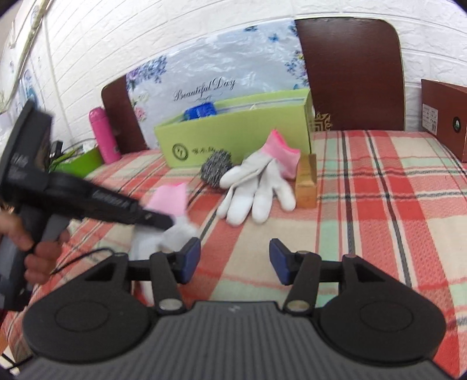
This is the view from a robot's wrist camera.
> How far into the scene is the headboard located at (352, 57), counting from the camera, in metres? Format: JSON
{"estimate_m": 0.314}
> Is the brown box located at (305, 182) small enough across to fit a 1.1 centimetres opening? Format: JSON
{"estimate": false}
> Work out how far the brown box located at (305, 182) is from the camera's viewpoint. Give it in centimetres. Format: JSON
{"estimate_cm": 22.1}
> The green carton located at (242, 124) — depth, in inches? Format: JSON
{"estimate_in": 12.3}
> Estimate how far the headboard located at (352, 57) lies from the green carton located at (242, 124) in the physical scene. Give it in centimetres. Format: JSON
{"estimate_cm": 26.8}
